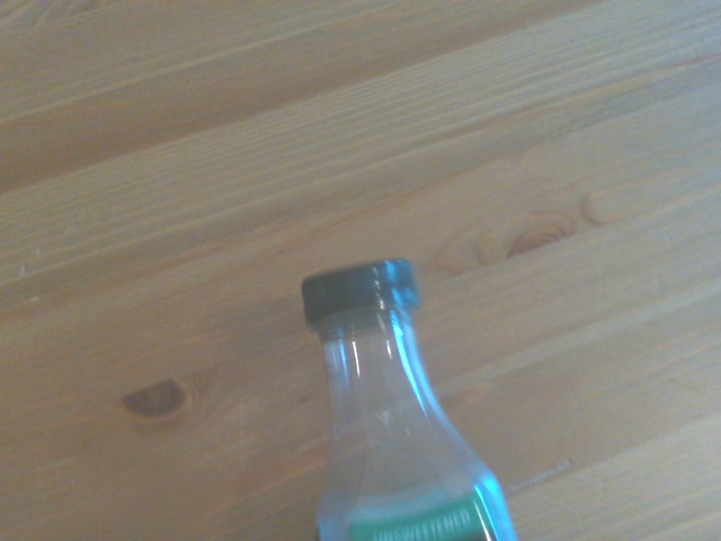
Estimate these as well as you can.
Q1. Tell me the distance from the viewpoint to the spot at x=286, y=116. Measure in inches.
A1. 12.7 in

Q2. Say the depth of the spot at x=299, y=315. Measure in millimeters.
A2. 301 mm

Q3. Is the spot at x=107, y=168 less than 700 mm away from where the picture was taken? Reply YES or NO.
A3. YES

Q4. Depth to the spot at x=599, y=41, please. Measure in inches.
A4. 13.4 in

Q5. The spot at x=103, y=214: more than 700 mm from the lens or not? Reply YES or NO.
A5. NO

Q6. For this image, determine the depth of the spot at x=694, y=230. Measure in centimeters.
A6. 31.7 cm

